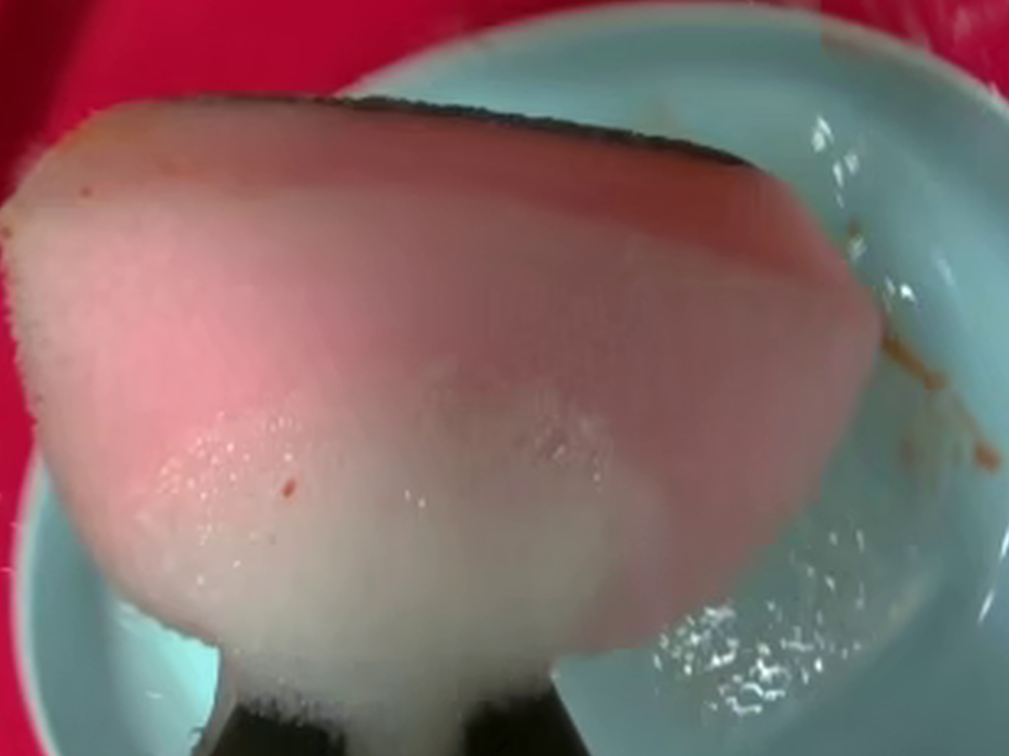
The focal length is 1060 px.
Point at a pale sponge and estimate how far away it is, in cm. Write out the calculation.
Location: (446, 348)
Edges: (437, 111), (437, 725)
Span in pixels = 725 − 111 = 614 px
True span ≈ 4.3 cm
Depth = focal length × true span / span in pixels = 1060 × 4.3 / 614 = 7.4 cm
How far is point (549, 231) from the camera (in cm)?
7.3
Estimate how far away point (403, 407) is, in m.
0.070
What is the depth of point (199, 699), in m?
0.177
